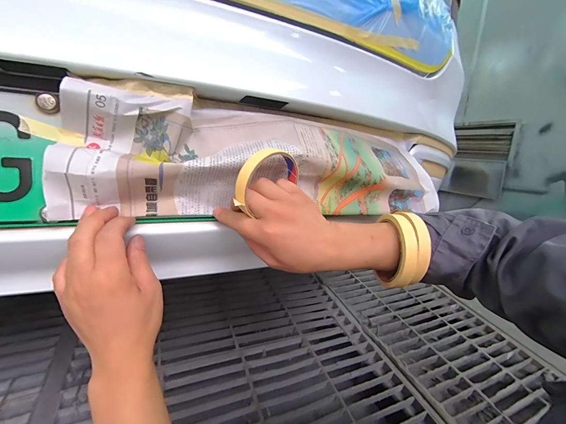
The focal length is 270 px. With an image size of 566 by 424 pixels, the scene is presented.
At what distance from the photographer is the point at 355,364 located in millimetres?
865

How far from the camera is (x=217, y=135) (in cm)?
33.6

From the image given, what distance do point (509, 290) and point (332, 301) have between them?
852mm

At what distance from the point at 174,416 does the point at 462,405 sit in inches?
34.15

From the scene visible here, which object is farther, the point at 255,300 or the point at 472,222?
the point at 255,300

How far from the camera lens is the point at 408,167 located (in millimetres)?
467

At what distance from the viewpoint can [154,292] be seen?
10.77 inches

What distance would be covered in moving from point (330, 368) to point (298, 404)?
153 mm

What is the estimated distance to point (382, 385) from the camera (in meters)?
0.82

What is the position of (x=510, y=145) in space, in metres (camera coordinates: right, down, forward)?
(1.129, -0.333, 1.339)

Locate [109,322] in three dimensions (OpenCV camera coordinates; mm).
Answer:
(-156, 99, 241)

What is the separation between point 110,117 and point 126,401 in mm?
264

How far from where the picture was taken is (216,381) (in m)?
0.74

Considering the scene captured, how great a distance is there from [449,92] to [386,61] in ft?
0.78

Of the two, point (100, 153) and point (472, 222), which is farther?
point (472, 222)

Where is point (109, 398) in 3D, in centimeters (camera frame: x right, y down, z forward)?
(-14.7, 15.8, 22.8)

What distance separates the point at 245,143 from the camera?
34.2 centimetres

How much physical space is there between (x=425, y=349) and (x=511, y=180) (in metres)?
1.08

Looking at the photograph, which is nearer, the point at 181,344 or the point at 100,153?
the point at 100,153

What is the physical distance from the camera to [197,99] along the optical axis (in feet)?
1.10

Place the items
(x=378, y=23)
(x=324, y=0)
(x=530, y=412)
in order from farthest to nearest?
(x=530, y=412) > (x=378, y=23) > (x=324, y=0)

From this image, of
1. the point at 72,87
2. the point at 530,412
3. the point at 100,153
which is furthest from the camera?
the point at 530,412

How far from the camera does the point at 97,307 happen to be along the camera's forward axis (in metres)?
0.24
